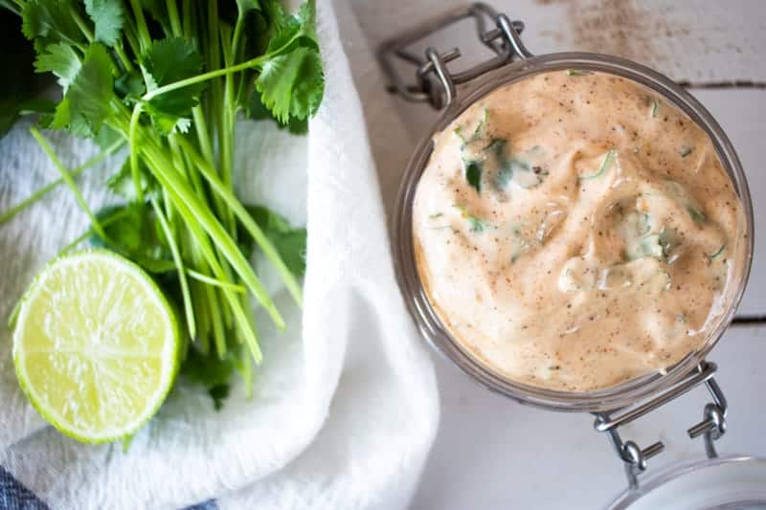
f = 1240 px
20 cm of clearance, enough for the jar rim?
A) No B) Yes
B) Yes
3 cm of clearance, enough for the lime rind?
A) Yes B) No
B) No
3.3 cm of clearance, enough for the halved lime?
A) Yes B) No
B) No
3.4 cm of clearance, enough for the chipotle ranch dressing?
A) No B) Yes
A) No
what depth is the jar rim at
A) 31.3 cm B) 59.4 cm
A) 31.3 cm
